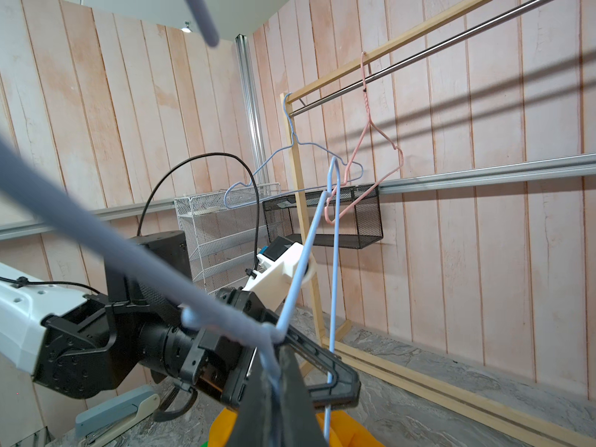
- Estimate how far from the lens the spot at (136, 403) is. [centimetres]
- Approx. 51.2 centimetres
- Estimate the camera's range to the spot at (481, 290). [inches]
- Approx. 22.5 inches
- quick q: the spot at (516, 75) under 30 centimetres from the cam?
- No
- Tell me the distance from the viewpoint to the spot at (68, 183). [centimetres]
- Approx. 56.0 centimetres
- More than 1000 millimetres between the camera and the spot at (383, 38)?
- No
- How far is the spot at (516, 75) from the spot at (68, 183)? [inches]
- Approx. 37.9 inches
